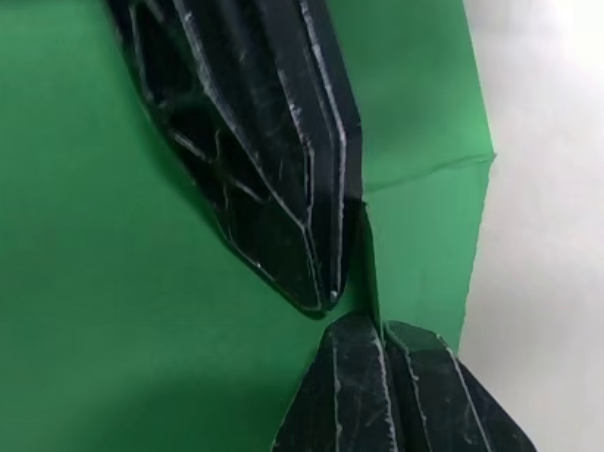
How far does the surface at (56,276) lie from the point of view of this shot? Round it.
3 inches
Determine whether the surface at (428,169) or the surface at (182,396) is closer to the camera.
the surface at (182,396)
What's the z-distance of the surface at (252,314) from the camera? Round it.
4 inches
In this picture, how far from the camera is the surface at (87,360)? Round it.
3 inches
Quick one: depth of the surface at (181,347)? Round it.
4 inches
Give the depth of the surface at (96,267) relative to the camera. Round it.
4 inches
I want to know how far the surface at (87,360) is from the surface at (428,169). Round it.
3 inches
